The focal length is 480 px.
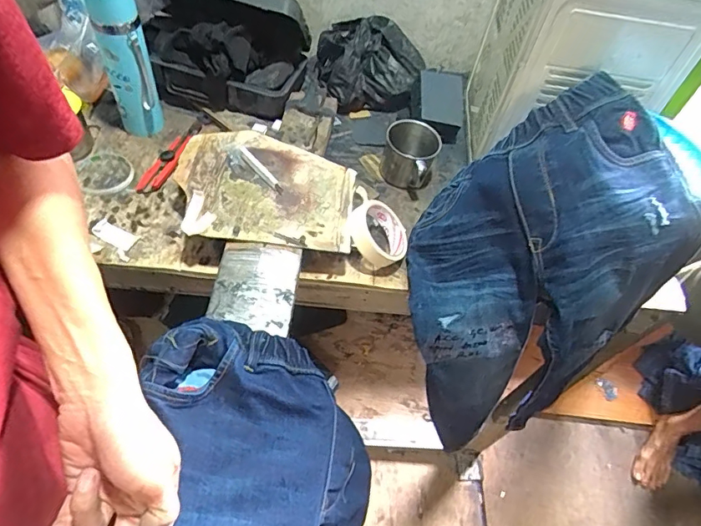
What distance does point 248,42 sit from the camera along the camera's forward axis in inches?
29.70

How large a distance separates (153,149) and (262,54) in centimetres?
23.3

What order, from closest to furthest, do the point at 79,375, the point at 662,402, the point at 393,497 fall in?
the point at 79,375
the point at 393,497
the point at 662,402

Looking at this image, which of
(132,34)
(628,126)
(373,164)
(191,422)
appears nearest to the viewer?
(191,422)

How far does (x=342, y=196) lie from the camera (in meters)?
0.666

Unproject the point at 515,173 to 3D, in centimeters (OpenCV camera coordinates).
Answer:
(19.3, -10.5, 56.5)

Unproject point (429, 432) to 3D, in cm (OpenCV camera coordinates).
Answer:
(22.4, 48.1, 134.8)

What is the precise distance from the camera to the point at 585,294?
526mm

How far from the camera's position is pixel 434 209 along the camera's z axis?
67.6 centimetres

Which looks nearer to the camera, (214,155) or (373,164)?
(214,155)

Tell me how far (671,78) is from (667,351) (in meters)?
1.202

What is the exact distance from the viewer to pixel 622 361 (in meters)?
1.636

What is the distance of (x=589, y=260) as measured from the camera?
517 millimetres

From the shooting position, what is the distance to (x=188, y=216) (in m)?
0.604

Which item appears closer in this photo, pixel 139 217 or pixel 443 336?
pixel 443 336

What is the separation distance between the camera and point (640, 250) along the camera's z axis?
20.23 inches

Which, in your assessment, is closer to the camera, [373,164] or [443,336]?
[443,336]

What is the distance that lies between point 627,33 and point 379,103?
0.392 m

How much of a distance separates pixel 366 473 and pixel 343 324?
38.70 inches

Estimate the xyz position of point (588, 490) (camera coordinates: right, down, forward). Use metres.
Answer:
(0.677, 0.649, 1.368)

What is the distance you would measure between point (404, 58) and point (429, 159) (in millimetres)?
239

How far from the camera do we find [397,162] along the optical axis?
765 mm

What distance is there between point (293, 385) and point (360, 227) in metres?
0.242
